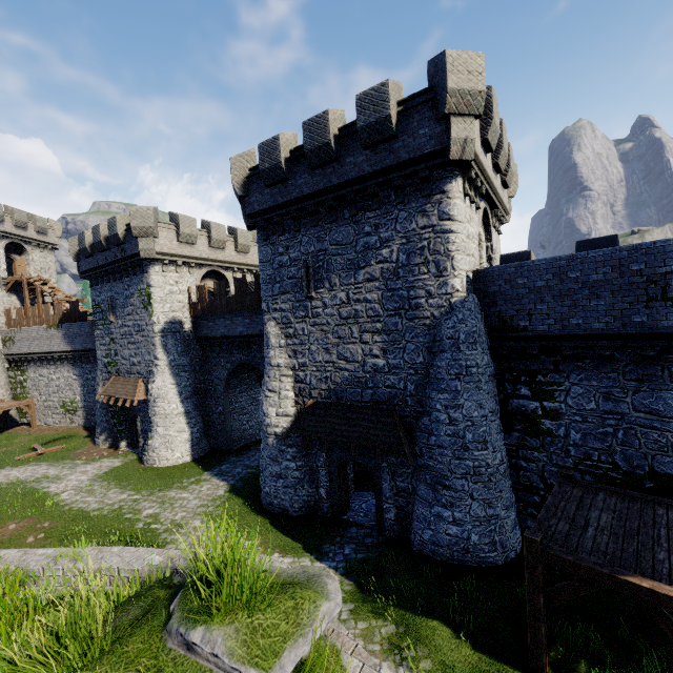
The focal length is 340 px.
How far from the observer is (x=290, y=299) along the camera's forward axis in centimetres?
1595

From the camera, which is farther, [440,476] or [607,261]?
[440,476]

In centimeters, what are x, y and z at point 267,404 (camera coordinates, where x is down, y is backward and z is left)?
(334, -1655, 339)

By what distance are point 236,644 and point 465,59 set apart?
14626 millimetres

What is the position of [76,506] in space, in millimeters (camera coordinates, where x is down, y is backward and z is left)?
(9100, -18031, 13946)

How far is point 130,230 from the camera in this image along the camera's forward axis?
2259 centimetres

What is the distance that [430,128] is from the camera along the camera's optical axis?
1134 cm

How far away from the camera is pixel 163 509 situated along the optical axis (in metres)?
17.1

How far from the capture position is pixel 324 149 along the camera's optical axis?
43.4 ft

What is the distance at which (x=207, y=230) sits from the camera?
2564 centimetres

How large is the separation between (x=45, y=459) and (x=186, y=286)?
17.1 m

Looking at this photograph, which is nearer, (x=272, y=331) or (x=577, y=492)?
(x=577, y=492)

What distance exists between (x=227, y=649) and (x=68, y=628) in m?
1.83

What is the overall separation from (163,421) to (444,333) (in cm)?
1982

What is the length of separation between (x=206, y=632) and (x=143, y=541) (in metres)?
14.4

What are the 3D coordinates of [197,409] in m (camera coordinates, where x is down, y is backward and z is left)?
(5.40, -24.84, 10.29)

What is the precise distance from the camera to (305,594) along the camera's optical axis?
383 cm

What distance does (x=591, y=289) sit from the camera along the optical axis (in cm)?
1042

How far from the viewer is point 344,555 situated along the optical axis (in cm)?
1268

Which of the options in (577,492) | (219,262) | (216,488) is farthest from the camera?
(219,262)

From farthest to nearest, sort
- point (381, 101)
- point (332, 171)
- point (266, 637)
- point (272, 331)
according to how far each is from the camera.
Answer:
1. point (272, 331)
2. point (332, 171)
3. point (381, 101)
4. point (266, 637)

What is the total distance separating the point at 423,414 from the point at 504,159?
11.9 metres

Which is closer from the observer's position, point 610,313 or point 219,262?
point 610,313
